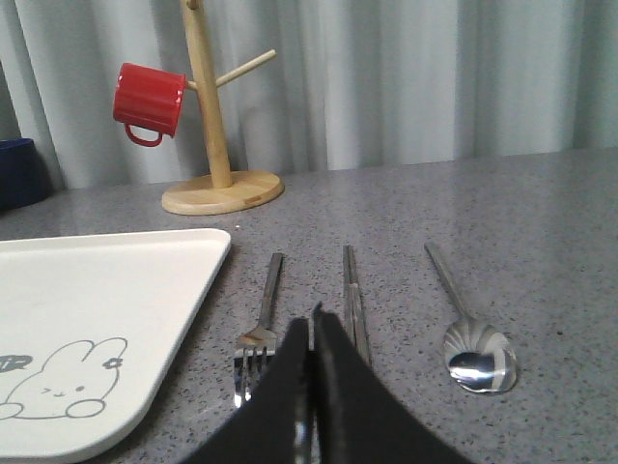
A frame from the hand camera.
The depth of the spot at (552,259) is 37 cm.
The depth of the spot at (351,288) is 35 cm.
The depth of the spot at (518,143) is 66 cm.
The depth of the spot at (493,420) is 22 cm.
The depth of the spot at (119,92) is 50 cm.
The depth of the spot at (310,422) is 7 cm.
